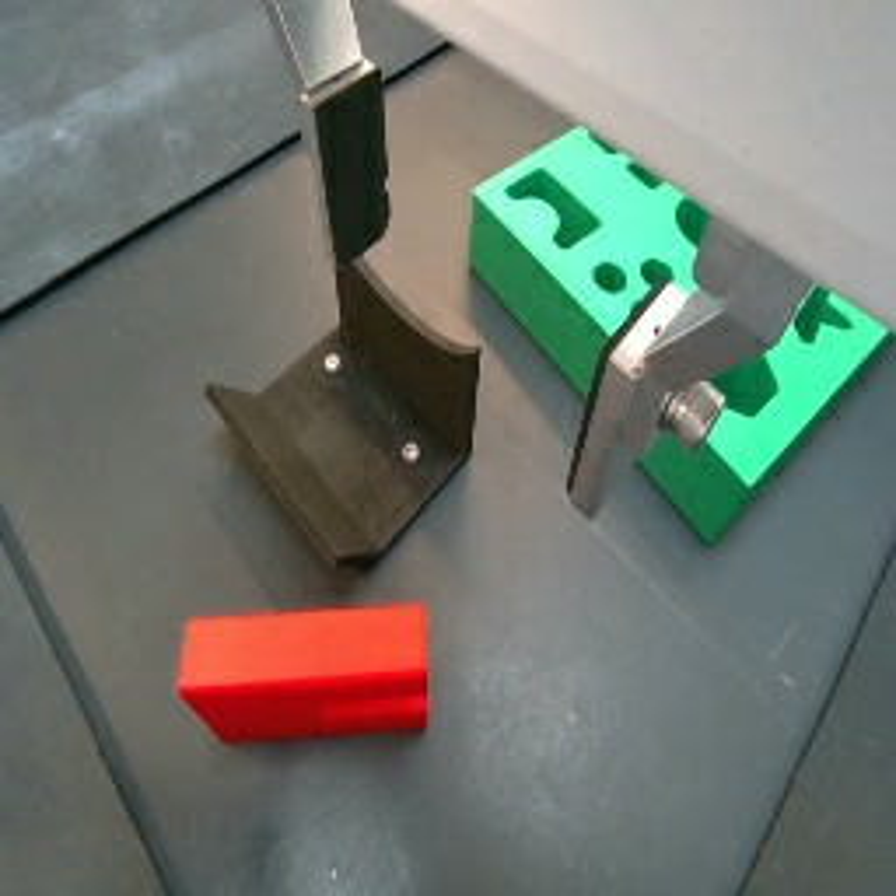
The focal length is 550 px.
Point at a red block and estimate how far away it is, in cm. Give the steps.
Position in the image: (302, 673)
Endpoints: (179, 683), (423, 665)
Size in pixels = sqrt((423 - 179)^2 + (683 - 665)^2) = 245 px
Actual size ≈ 9.8 cm
Distance from the camera = focal length * actual size / size in pixels = 550 * 9.8 / 245 = 22.0 cm
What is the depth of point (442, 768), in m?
0.264
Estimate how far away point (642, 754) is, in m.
0.268
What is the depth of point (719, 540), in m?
0.321
